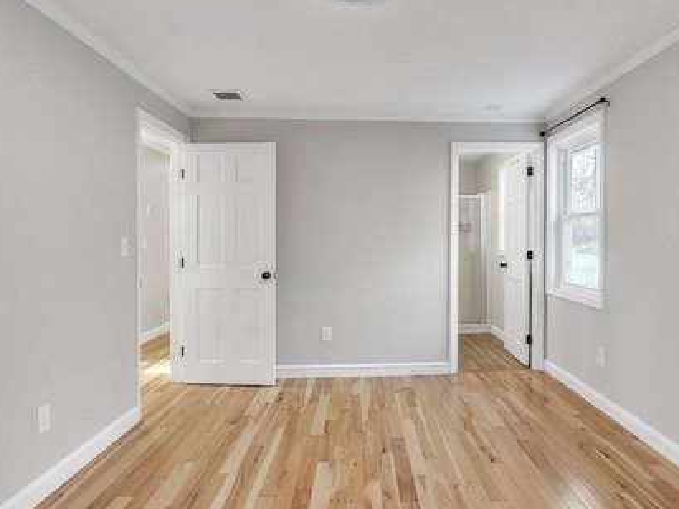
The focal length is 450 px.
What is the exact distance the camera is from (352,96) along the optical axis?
3.50 meters

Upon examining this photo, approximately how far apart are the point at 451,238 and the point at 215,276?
208 centimetres

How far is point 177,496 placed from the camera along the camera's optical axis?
2.21 m

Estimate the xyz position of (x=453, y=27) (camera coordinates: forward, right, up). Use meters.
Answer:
(2.30, 0.61, 1.20)

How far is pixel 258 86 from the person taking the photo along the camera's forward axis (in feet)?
11.0

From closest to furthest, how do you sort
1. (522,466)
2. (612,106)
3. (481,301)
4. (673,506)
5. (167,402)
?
(673,506)
(522,466)
(612,106)
(167,402)
(481,301)

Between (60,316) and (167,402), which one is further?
(167,402)

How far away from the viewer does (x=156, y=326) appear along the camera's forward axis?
6.06m

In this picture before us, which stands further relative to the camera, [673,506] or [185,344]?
[185,344]

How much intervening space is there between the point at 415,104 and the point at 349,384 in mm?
2408

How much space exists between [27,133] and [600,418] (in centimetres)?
366

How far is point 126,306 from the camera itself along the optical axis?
9.94ft

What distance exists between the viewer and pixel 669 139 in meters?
2.33

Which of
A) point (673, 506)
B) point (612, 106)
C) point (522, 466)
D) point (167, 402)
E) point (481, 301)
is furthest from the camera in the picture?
point (481, 301)

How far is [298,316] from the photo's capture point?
4021 mm

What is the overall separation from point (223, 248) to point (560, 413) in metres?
2.90

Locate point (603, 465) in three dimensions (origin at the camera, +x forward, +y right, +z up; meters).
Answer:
(2.27, 1.44, -1.14)

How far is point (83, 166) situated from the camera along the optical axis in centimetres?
260

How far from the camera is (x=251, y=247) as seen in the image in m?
3.83

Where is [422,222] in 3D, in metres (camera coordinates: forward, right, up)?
(3.97, 0.76, 0.29)

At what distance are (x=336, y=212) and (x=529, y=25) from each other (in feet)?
7.11

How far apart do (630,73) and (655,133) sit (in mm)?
483

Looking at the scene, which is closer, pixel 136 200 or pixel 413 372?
pixel 136 200
